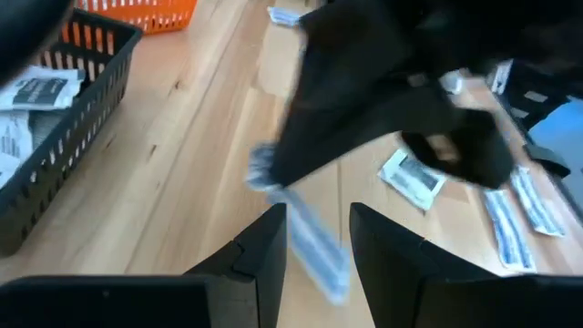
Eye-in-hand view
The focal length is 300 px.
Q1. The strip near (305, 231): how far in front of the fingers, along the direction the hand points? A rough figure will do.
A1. 0.02 m

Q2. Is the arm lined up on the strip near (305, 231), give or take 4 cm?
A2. yes

